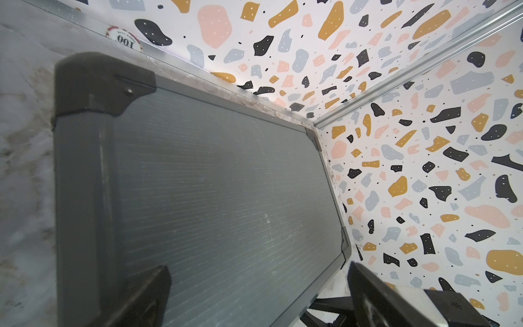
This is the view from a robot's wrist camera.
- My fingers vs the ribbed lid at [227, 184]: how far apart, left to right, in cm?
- Left by 2.5 centimeters
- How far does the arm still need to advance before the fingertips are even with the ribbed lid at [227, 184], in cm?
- Around 6.3 centimeters
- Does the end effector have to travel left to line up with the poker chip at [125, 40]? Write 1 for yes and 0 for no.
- 1
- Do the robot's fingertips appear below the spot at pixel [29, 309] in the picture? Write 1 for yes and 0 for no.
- 0
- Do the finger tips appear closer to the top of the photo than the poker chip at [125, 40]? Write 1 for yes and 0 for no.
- 0
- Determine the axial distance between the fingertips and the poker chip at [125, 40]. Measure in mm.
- Around 223 millimeters
